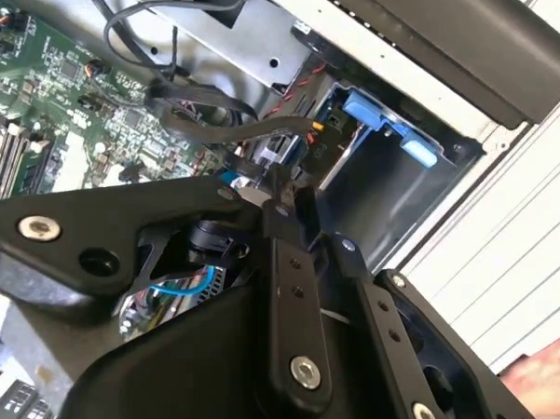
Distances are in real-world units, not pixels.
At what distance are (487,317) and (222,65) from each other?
35.6 centimetres

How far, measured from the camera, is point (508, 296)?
36.6 cm

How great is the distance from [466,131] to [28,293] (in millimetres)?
152

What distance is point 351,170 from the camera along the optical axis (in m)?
0.298

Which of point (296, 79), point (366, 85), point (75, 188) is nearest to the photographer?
point (366, 85)

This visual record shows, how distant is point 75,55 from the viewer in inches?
11.28

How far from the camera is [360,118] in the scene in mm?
158

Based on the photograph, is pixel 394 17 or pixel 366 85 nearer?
pixel 394 17

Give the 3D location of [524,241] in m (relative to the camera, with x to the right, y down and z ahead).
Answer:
(0.227, 0.030, 0.339)

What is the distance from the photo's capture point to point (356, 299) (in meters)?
0.099

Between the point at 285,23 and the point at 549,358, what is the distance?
58.7 cm

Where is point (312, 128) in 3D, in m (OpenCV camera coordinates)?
(0.014, -0.036, 0.161)

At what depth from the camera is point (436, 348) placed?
102mm

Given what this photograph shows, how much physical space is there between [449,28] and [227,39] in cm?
11.8

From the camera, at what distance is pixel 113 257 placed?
74mm

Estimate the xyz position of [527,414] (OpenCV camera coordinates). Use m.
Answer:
(0.058, 0.048, 0.086)

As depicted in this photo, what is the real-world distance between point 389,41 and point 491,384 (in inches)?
4.53

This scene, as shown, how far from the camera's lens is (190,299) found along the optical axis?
26.5 cm

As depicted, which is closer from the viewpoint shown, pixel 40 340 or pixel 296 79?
pixel 40 340

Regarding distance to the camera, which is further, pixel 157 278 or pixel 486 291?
pixel 486 291

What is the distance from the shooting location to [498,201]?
1.069ft

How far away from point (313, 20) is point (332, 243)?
3.19 inches

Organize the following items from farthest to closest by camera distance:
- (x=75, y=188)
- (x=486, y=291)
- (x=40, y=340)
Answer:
(x=486, y=291), (x=75, y=188), (x=40, y=340)
